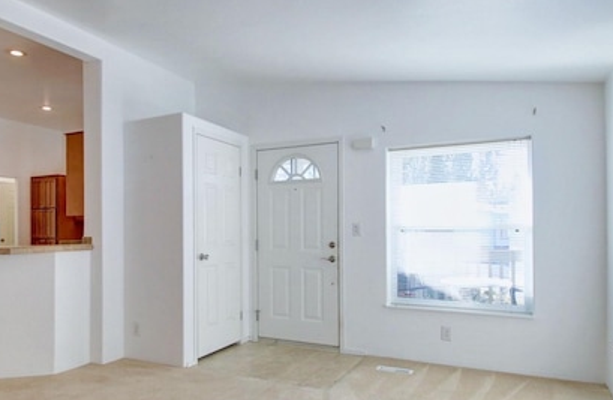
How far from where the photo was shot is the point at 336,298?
14.8 feet

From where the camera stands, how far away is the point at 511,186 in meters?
4.10

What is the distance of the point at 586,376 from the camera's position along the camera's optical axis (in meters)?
3.75

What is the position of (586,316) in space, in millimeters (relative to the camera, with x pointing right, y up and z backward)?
(2116, -899, -3788)

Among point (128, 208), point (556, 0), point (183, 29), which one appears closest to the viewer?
point (556, 0)

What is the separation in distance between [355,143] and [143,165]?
1950 mm

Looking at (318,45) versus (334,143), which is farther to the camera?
(334,143)

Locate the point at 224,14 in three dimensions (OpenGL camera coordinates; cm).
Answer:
(-56, 123, -317)

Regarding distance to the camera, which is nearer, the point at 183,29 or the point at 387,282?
the point at 183,29

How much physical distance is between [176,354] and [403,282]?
213cm

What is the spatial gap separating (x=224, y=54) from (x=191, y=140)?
2.51 feet

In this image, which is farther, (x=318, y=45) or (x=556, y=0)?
(x=318, y=45)

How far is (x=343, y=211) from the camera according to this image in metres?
4.52

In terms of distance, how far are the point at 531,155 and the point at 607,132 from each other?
505mm

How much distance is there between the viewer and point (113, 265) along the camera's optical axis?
400 cm

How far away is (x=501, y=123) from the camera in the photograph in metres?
4.08

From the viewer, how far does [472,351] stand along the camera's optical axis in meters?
4.06

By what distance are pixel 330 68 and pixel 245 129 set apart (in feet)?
4.19

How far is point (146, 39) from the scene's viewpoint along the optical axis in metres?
3.84

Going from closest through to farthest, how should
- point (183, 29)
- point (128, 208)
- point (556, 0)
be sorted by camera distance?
point (556, 0) → point (183, 29) → point (128, 208)

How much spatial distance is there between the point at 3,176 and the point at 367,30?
19.7 feet

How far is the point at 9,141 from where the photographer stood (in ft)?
22.1

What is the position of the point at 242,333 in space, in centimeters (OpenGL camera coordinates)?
(-67, -137, -473)
